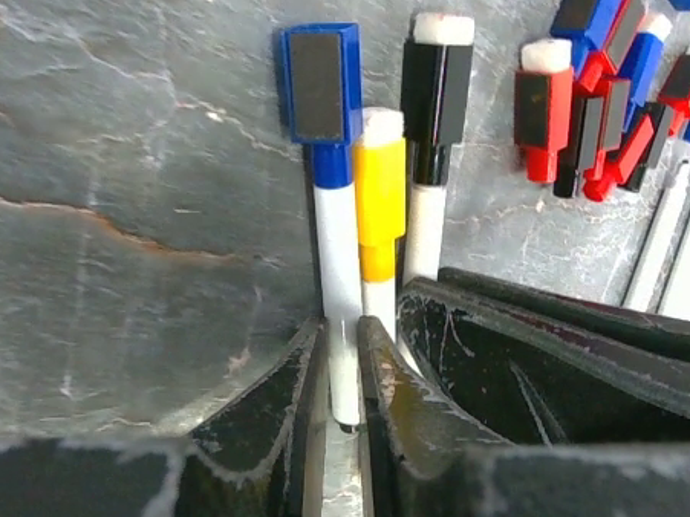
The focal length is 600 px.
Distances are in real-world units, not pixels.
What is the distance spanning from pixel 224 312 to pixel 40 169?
0.160 ft

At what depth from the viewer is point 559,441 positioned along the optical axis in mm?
128

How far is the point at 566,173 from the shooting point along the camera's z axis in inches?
7.63

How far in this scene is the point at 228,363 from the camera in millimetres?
137

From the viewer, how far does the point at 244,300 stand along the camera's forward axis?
0.135 meters

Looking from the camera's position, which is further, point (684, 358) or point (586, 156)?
point (586, 156)

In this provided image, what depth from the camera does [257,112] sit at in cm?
12.3

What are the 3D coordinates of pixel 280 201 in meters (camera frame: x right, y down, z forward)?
(-0.014, -0.013, 0.133)

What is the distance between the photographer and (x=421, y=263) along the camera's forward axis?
158mm

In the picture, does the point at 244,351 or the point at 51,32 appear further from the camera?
the point at 244,351

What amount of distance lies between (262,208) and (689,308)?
0.280 m

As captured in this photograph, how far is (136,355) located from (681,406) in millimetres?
105

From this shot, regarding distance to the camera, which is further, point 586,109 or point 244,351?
point 586,109

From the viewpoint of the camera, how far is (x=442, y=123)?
0.144 metres

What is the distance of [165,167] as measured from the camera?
0.114m

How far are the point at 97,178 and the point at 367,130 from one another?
0.056 meters

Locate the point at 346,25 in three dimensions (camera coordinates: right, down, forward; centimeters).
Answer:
(0.0, -4.7, 11.8)

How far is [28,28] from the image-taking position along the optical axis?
0.302 feet

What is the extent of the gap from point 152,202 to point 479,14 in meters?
0.100

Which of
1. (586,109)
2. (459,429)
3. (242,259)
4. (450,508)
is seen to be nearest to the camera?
(450,508)

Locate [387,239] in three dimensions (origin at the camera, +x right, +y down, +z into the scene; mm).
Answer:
(10, -5, 144)

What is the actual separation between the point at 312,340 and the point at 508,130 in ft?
0.318

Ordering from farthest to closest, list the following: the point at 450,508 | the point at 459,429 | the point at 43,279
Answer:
the point at 43,279 → the point at 459,429 → the point at 450,508
